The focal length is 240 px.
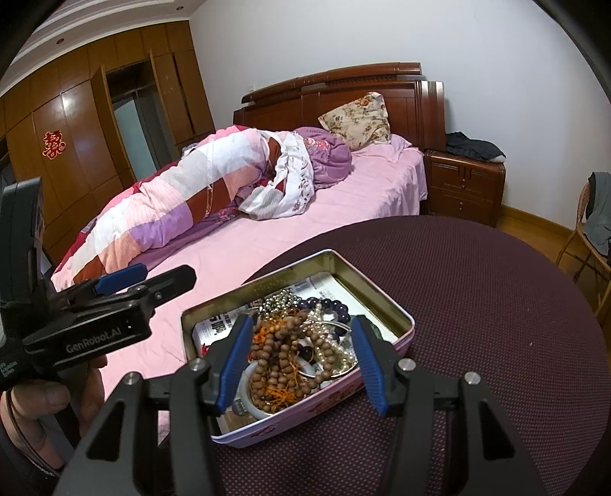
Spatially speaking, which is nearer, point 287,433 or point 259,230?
point 287,433

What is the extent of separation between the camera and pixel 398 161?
3.634 ft

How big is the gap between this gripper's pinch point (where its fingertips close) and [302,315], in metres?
0.087

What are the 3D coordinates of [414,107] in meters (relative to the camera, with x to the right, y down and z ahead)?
(0.754, -0.992, 1.129)

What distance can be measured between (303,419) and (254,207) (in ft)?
2.459

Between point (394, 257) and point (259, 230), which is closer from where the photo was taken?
point (394, 257)

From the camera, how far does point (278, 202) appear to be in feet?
2.638

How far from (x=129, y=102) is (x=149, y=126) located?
0.638 m

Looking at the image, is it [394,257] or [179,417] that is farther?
[394,257]

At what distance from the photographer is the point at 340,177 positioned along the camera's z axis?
99.2cm

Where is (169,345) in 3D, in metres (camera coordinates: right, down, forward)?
(-0.292, 0.192, 0.451)

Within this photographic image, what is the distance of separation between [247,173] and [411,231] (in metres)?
0.660

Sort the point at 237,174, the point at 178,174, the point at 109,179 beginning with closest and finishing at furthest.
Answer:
the point at 178,174, the point at 237,174, the point at 109,179

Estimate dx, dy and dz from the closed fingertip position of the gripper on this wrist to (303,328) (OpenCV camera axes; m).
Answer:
(0.004, 0.026, 0.081)

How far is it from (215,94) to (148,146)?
4.146 ft

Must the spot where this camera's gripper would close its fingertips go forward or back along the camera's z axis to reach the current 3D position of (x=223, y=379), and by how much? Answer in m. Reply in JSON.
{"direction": "back", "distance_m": 0.058}

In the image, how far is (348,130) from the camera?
1282 millimetres

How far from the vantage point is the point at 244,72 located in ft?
6.109

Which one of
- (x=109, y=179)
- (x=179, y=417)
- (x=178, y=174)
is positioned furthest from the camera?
(x=109, y=179)

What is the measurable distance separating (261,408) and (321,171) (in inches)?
36.69

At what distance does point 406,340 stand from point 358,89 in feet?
5.717

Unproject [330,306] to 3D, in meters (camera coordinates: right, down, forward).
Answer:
(0.036, 0.050, 0.252)

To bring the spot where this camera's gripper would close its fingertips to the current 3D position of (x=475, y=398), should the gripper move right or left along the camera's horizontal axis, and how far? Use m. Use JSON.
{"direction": "right", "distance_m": 0.057}

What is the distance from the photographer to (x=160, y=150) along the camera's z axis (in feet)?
8.122

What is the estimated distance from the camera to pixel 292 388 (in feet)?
0.581

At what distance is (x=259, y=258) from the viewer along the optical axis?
25.50 inches

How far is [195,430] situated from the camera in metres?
0.046
